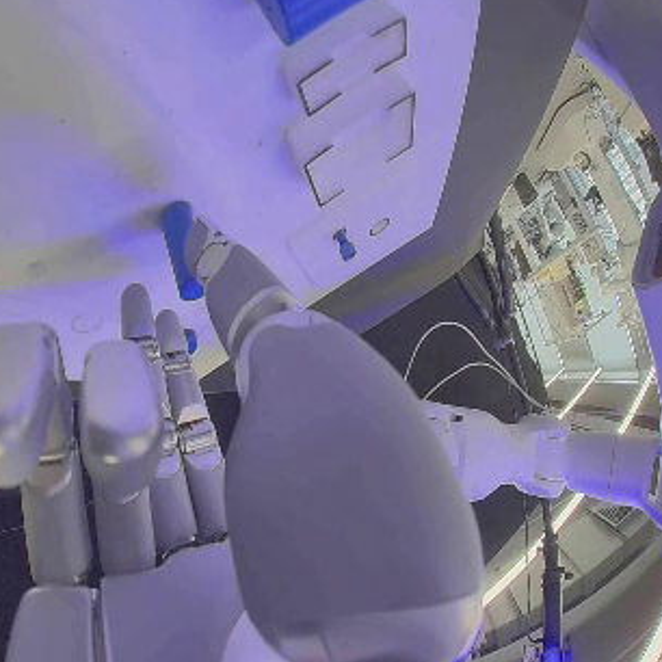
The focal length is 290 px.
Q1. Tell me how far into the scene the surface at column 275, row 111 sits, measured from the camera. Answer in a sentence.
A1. The surface at column 275, row 111 has a depth from the camera of 12.8 centimeters.

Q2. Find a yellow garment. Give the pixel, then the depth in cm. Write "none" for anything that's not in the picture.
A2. none

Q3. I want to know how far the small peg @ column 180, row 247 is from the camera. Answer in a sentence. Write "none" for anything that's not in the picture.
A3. The distance between the camera and the small peg @ column 180, row 247 comes out to 11.9 centimeters.

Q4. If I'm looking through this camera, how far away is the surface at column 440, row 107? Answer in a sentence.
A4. The surface at column 440, row 107 is at a depth of 18.3 centimeters.

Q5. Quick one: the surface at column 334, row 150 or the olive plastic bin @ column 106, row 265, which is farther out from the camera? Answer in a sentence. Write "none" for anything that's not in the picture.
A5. none

